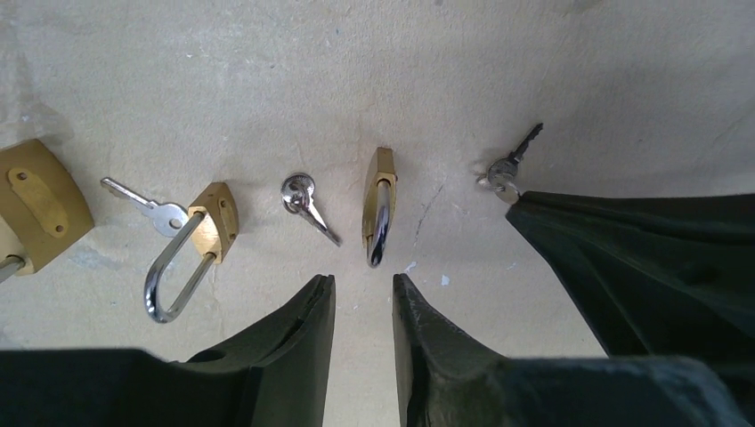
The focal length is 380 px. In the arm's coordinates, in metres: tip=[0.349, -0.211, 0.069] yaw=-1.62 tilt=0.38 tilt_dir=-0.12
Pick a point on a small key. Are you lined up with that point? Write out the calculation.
Small key: at (168, 215)
Spot straight below the gripper: (364, 221)
Gap right in the picture ≈ -0.099 m
Gap up in the picture ≈ 0.004 m
Picture right, in the arm's axes = (cos(yaw), sin(yaw)) = (cos(-1.62), sin(-1.62)) = (-0.049, -0.999)
Picture up, in the arm's axes = (-sin(yaw), cos(yaw)) = (0.999, -0.049)
Move = gap right × picture right + gap up × picture up = -0.099 × (-0.049, -0.999) + 0.004 × (0.999, -0.049) = (0.009, 0.099) m
Goal = tip + move = (0.349, -0.211) + (0.009, 0.099) = (0.358, -0.112) m
Length of the move = √(0.009² + 0.099²) = 0.099 m
Lined up (within 0.02 m)? 0.099 ≥ 0.02, so no
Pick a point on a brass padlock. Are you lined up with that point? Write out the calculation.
Brass padlock: at (45, 215)
Spot straight below the gripper: (364, 221)
Gap right in the picture ≈ -0.138 m
Gap up in the picture ≈ 0.015 m
Picture right, in the arm's axes = (cos(yaw), sin(yaw)) = (cos(-1.62), sin(-1.62)) = (-0.049, -0.999)
Picture up, in the arm's axes = (-sin(yaw), cos(yaw)) = (0.999, -0.049)
Move = gap right × picture right + gap up × picture up = -0.138 × (-0.049, -0.999) + 0.015 × (0.999, -0.049) = (0.022, 0.137) m
Goal = tip + move = (0.349, -0.211) + (0.022, 0.137) = (0.371, -0.074) m
Length of the move = √(0.022² + 0.137²) = 0.139 m
Lined up (within 0.02 m)? 0.139 ≥ 0.02, so no
